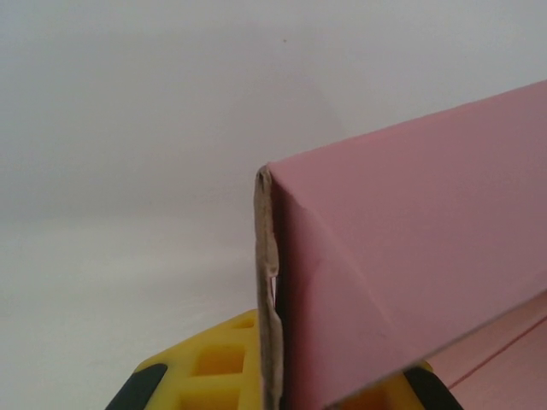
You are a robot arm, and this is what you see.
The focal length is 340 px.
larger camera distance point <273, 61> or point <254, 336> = point <273, 61>
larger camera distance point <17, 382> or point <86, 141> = point <86, 141>
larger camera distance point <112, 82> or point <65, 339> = point <112, 82>
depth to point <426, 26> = 31.5 cm
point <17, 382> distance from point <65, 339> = 3.1 cm
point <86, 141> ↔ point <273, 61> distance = 15.3 cm
